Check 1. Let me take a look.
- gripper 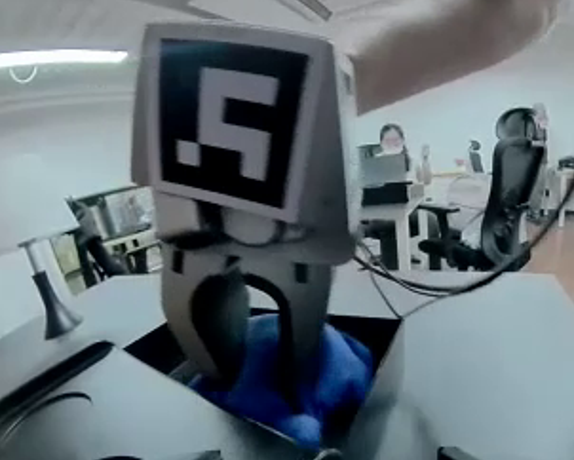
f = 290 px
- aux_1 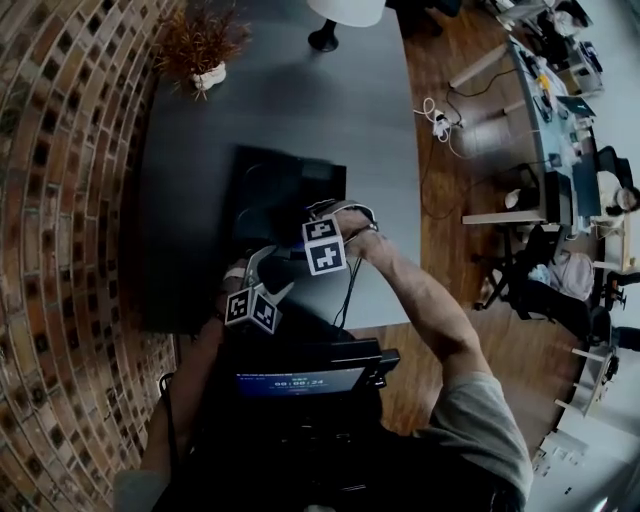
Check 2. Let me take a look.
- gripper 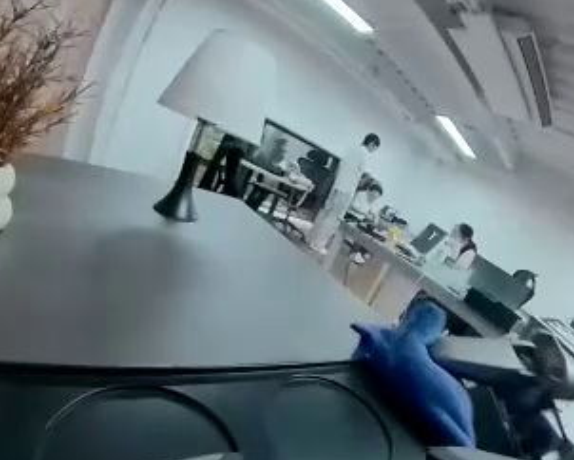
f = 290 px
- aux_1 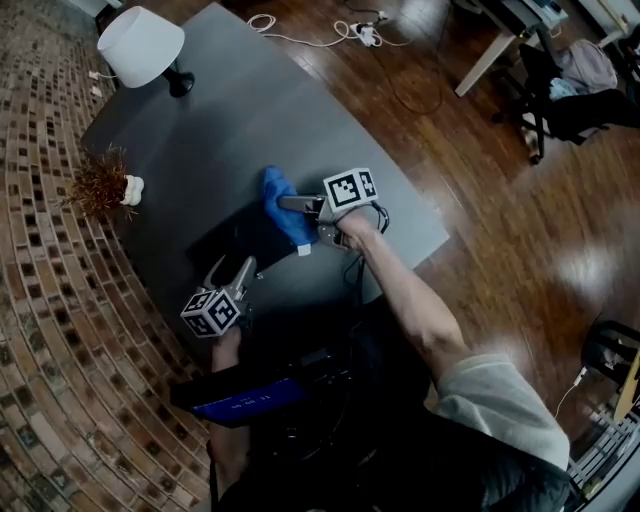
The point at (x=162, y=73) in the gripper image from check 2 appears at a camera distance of 3029 mm.
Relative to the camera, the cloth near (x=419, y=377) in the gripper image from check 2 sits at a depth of 179 mm.
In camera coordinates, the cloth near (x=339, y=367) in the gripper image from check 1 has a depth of 160 mm.
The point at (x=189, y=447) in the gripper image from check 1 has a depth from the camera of 104 mm.
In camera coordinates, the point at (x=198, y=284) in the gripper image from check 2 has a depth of 387 mm.
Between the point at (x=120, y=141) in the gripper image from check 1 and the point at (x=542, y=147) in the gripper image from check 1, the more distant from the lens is the point at (x=120, y=141) in the gripper image from check 1.
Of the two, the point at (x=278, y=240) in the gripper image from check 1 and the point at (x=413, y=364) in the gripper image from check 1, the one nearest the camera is the point at (x=278, y=240) in the gripper image from check 1.
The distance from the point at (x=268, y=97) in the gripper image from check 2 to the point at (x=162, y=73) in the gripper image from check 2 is 3144 mm.
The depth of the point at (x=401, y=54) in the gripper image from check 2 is 3131 mm.
